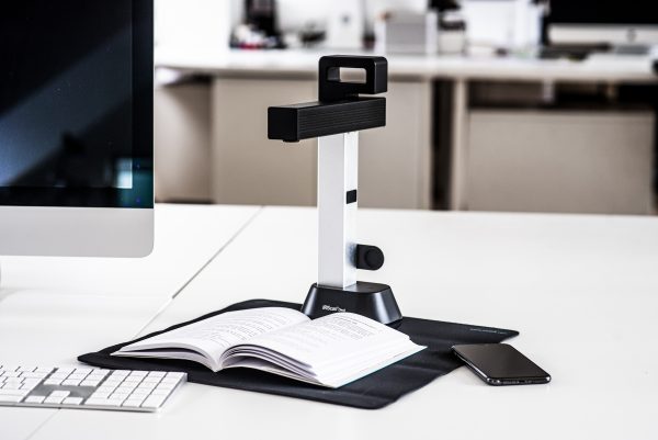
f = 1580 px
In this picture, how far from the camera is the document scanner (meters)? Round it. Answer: Close to 1.5m.
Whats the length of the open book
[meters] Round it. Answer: Roughly 0.3m at its longest.
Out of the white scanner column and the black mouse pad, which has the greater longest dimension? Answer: That would be the black mouse pad.
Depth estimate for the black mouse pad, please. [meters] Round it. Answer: I'd estimate 1.3m.
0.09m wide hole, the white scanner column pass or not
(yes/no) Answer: Yes
